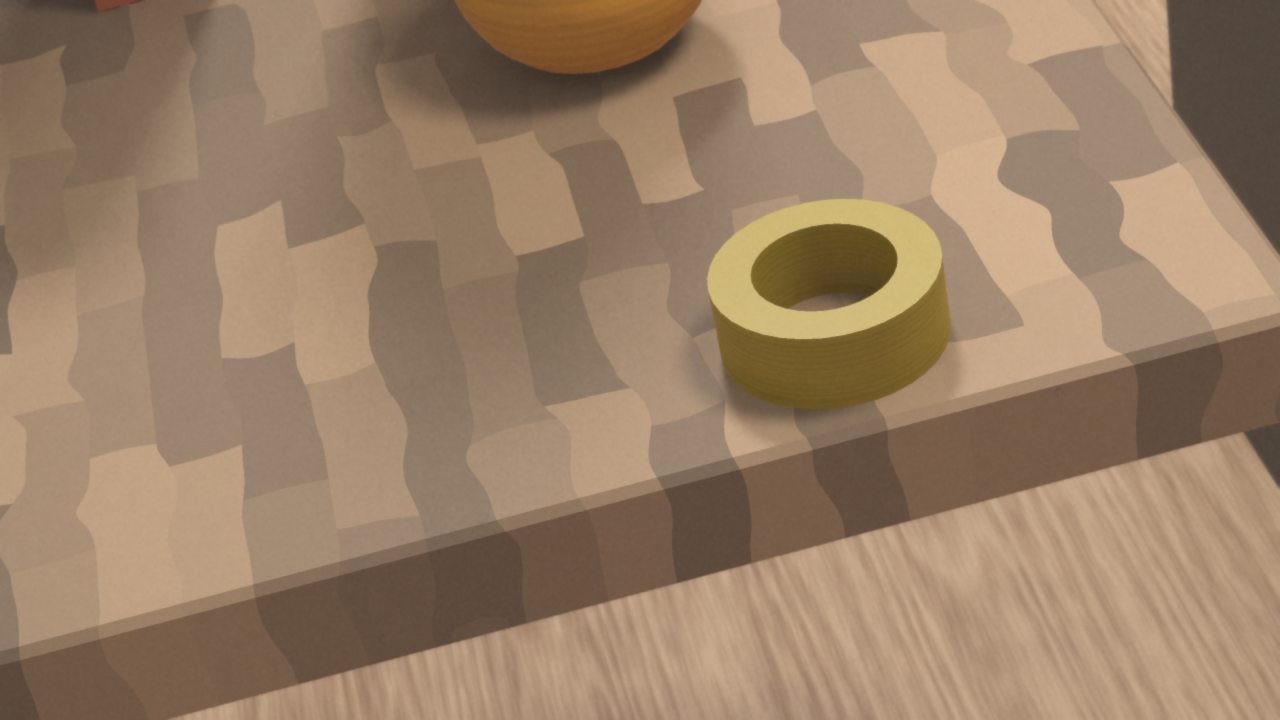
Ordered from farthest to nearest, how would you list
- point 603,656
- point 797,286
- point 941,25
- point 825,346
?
point 603,656
point 941,25
point 797,286
point 825,346

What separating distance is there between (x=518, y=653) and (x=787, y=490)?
1.075 meters

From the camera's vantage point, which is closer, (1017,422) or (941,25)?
(1017,422)

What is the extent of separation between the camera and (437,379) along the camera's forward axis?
608mm

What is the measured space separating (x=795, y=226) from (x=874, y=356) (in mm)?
44

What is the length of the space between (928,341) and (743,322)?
4.0 centimetres

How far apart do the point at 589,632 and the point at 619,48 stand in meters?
0.990

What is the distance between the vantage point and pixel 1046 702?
1526 millimetres

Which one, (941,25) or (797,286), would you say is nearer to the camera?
(797,286)

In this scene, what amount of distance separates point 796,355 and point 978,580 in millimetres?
1068

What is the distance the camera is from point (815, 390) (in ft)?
1.880

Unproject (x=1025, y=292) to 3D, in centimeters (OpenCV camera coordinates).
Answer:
(8.5, -1.5, 59.6)

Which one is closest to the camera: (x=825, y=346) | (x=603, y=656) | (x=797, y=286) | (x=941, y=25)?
(x=825, y=346)

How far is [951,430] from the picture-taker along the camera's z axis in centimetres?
57.3

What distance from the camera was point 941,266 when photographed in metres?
0.578

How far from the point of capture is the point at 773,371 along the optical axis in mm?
574

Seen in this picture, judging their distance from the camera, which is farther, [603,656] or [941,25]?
[603,656]

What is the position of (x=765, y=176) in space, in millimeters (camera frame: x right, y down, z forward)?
(30, -44, 650)

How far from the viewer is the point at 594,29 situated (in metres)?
0.670

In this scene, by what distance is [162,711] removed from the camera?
57.4 cm

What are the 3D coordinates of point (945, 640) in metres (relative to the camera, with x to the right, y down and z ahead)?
(0.178, 0.164, 1.579)

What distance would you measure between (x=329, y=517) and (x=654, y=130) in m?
0.152

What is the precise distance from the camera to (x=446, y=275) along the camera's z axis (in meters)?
0.640
